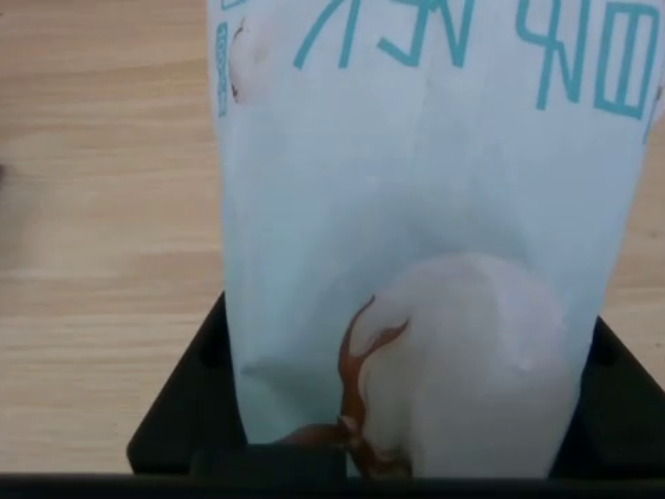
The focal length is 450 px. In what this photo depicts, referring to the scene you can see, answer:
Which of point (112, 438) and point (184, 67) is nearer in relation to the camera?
point (112, 438)

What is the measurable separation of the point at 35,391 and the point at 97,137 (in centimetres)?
16.6

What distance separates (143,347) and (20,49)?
262 millimetres

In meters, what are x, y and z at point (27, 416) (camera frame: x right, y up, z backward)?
(-0.171, -0.094, -0.264)

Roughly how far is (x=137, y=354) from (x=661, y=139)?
33.6 centimetres

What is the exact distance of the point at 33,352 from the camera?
275mm

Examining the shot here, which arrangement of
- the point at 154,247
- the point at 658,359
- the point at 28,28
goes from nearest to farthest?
the point at 658,359 < the point at 154,247 < the point at 28,28

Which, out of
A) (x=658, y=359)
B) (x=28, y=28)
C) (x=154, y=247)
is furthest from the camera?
(x=28, y=28)

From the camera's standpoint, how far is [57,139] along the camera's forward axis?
1.063ft

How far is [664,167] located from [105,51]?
0.387 metres

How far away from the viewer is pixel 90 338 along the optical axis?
27.3cm

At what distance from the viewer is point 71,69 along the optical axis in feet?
1.125

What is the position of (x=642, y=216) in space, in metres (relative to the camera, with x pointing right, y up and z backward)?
(0.178, 0.019, -0.248)

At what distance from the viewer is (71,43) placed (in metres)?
0.352

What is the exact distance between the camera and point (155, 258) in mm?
283

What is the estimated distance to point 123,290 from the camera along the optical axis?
0.279 m

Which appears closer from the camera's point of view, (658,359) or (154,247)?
(658,359)

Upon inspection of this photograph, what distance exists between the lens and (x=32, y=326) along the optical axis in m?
0.281

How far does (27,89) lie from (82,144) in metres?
0.073

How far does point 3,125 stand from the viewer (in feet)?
1.098

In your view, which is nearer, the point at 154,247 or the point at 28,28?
the point at 154,247

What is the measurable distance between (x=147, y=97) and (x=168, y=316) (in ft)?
0.522

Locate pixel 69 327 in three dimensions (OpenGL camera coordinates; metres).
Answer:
(-0.155, -0.047, -0.277)
